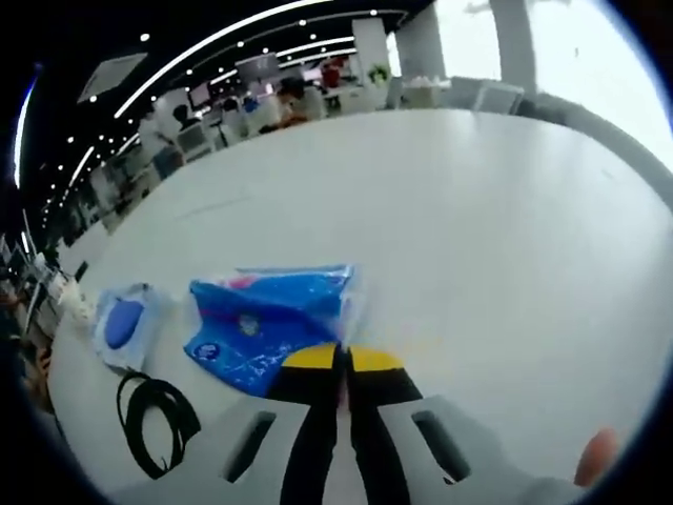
Compared with the tabletop at pixel x=494, y=231, is the blue packet at pixel x=268, y=321 farther from the camera?
Answer: No.
Tell me the distance between the camera and the surface at x=170, y=339.
Answer: I'd estimate 6.6 inches.
Is the surface at x=392, y=229 nearer to the camera than the surface at x=461, y=341, or the other way round?
Answer: I'd say the surface at x=461, y=341.
how far behind the surface at x=524, y=303, depth-wise, is the surface at x=261, y=225?
Answer: Close to 6.0 inches.
Verify: the surface at x=276, y=201 has smaller depth from the camera than the surface at x=374, y=95.
Answer: Yes.
Estimate, in the real 3D scene, the distance from the blue packet at pixel x=268, y=321 to the tabletop at pixel x=494, y=231.
Answer: Roughly 8.8 inches.
